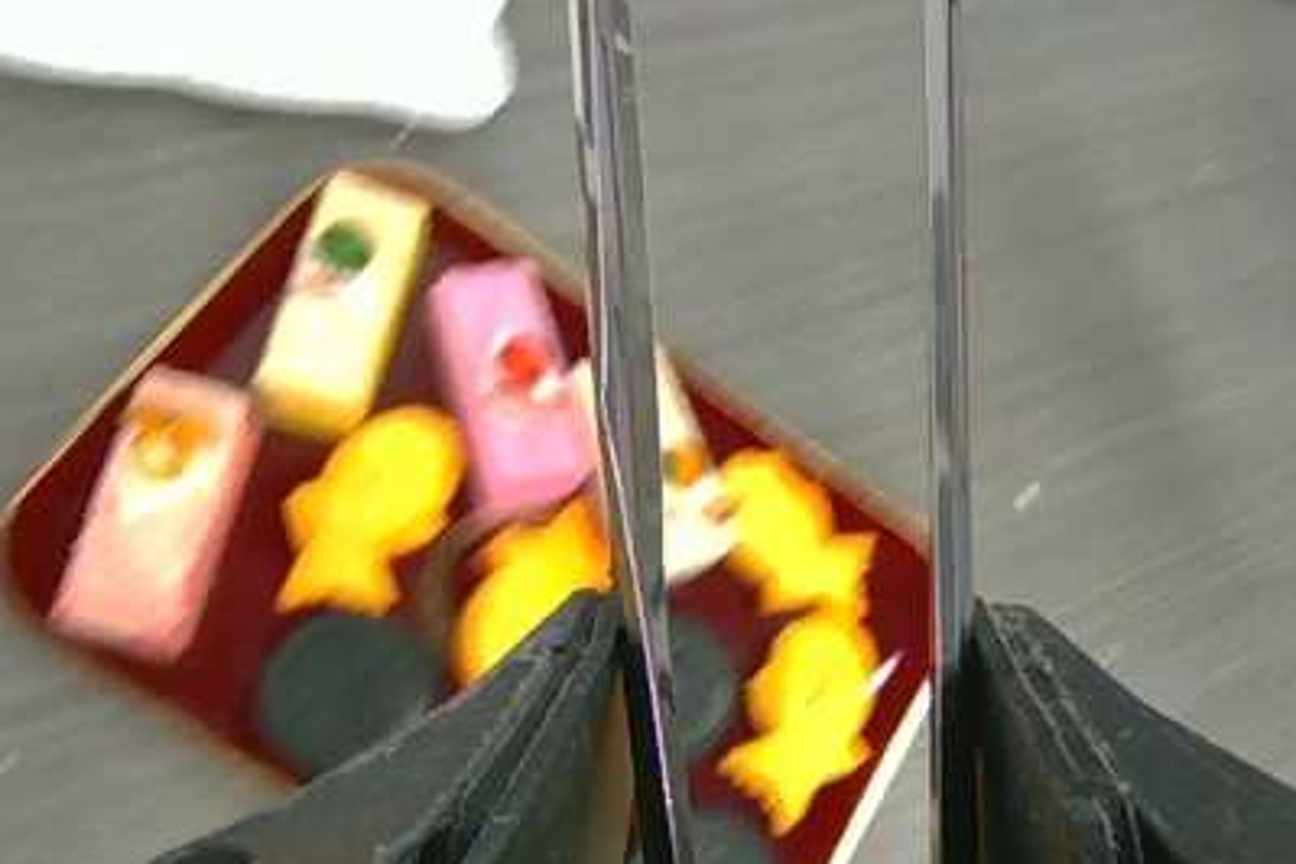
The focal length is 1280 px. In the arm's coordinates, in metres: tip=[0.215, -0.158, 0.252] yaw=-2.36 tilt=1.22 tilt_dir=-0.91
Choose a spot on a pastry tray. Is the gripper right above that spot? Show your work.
Pastry tray: at (443, 527)
Going straight down, the gripper lands at: (542, 789)
Error right in the image ≈ -0.035 m
Error up in the image ≈ 0.071 m
Image right, in the arm's axes = (cos(yaw), sin(yaw)) = (cos(-2.36), sin(-2.36)) = (-0.710, -0.704)
Image up, in the arm's axes = (-sin(yaw), cos(yaw)) = (0.704, -0.710)
Move = error right * image right + error up * image up = -0.035 * (-0.710, -0.704) + 0.071 * (0.704, -0.710) = (0.075, -0.026) m
Goal = tip + move = (0.215, -0.158) + (0.075, -0.026) = (0.290, -0.184) m
Length of the move = sqrt(0.075^2 + (-0.026)^2) = 0.079 m
Lined up (within 0.02 m)? 0.079 >= 0.02, so no
